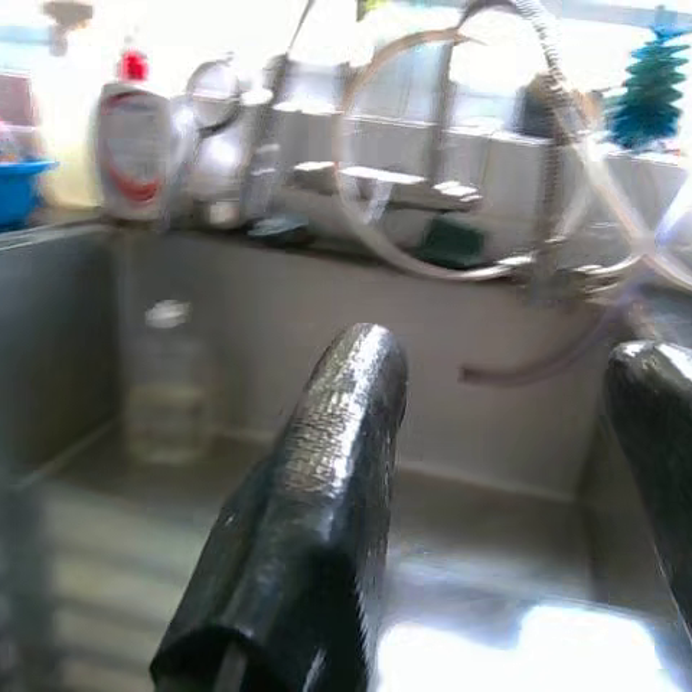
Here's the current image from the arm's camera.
Okay, and how long is the bottle at pixel [169, 417] (mm)?

168

